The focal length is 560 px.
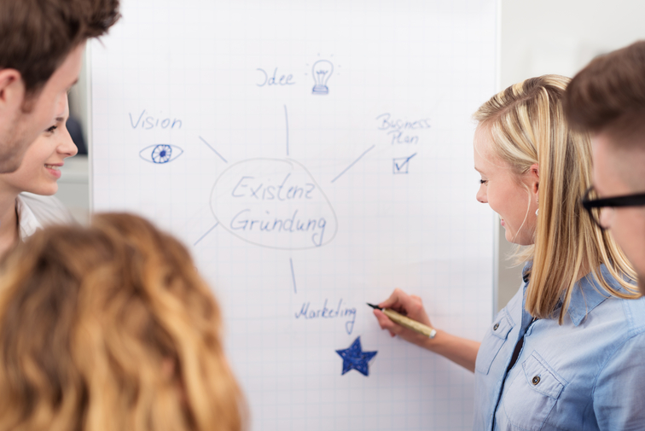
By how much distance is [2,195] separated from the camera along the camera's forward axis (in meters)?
1.33

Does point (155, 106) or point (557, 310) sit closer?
point (557, 310)

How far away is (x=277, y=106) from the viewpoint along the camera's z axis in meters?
1.27

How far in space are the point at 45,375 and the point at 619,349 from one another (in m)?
0.84

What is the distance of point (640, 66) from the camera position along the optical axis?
66cm

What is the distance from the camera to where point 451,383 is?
1322 mm

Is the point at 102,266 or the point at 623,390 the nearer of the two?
the point at 102,266

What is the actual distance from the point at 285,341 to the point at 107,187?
1.74 ft

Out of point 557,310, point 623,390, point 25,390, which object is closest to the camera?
point 25,390

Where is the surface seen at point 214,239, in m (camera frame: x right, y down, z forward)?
(-0.24, 0.05, 1.26)

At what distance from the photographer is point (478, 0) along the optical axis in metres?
1.30

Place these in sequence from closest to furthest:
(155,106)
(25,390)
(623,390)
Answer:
1. (25,390)
2. (623,390)
3. (155,106)

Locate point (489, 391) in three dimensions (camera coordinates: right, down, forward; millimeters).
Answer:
(339, 357, 1115)

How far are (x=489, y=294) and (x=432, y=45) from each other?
1.97 ft

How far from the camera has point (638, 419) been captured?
2.78 feet

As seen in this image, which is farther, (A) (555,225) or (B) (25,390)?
(A) (555,225)

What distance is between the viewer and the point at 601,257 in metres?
0.99

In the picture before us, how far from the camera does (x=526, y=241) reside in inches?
44.4

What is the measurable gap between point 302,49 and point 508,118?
1.59 feet

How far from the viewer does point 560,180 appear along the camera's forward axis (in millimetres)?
980

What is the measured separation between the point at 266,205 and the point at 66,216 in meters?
0.63

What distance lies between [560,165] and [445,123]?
1.21 ft

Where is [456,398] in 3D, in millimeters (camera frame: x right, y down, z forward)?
(322, 442, 1324)
